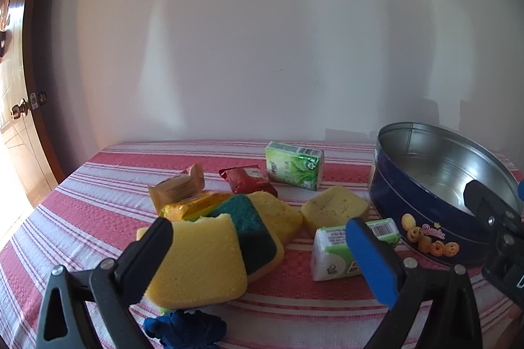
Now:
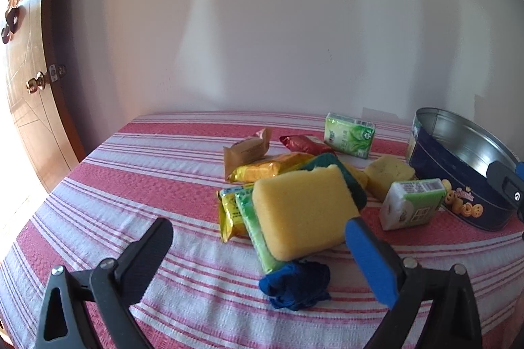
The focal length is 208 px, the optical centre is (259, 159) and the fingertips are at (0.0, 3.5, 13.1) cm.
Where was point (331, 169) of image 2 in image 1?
[220, 219]
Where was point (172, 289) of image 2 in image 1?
[98, 314]
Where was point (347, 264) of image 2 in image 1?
[258, 317]
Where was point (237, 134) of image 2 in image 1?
[186, 166]
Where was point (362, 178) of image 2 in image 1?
[294, 218]
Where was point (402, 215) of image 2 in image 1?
[330, 268]
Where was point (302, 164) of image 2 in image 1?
[216, 206]
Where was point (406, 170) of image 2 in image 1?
[357, 204]
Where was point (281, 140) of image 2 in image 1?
[220, 173]
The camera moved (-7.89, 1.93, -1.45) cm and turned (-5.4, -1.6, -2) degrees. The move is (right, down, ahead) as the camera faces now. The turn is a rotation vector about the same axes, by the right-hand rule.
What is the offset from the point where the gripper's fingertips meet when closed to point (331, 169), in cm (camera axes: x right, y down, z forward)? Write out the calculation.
Same point in image 1: (220, 219)
Lens distortion: small
Corrected for the turn = (220, 219) rotated by (5.4, 1.6, 2) degrees = (225, 197)
Parallax in x = 225 - 331 = -106 px
Pixels from centre = 225 - 259 = -34 px
Depth = (focal length × move right - pixels from centre × move ahead) / parallax = (208 × (-7.89) - (-34) × (-1.45)) / (-106) = (-1641.12 - 49.3) / (-106) = -1690.42 / (-106) = 15.9 cm
Right of the camera ≈ 5.8 cm
Down from the camera ≈ 0.8 cm
Offset = (right, down, depth) - fingertips = (5.8, 0.8, 15.9) - (0.0, 3.5, 13.1) = (5.8, -2.7, 2.8) cm
Between the fingers? no
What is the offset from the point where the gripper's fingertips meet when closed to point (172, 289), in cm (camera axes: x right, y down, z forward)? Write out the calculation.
Same point in image 1: (98, 314)
Lens distortion: too large to triangulate
Depth by eye ≈ 13.9 cm
Right of the camera ≈ -7.3 cm
Down from the camera ≈ 10.9 cm
Offset = (right, down, depth) - fingertips = (-7.3, 10.9, 13.9) - (0.0, 3.5, 13.1) = (-7.3, 7.4, 0.8) cm
Between the fingers? no
